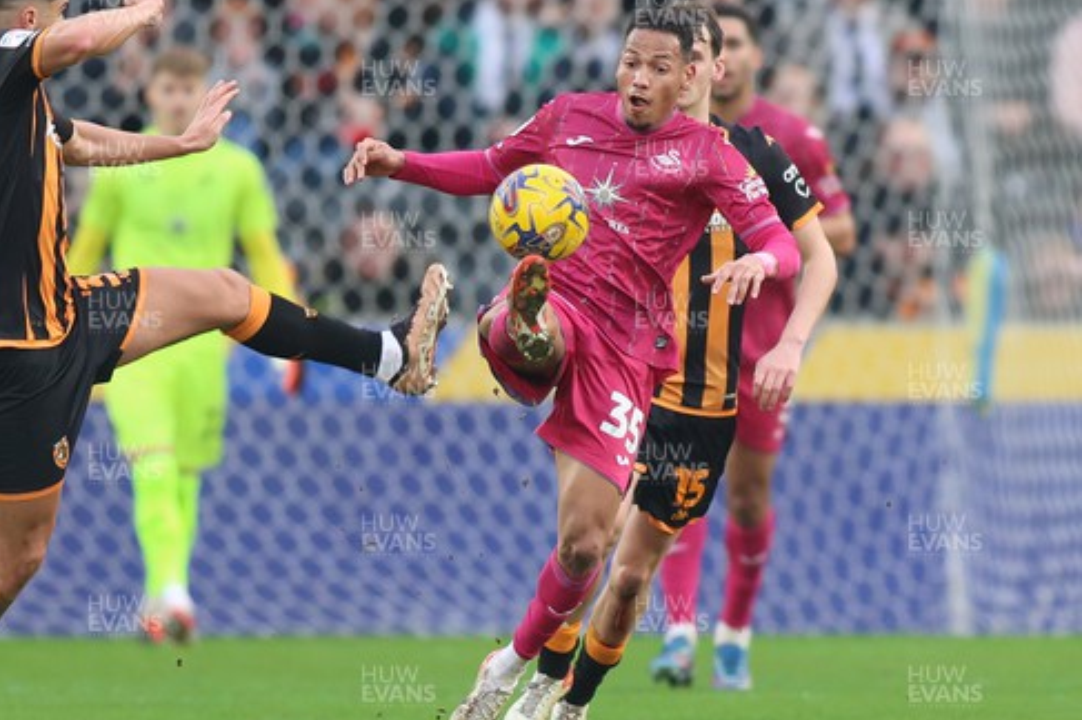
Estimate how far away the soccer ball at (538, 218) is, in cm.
724.2
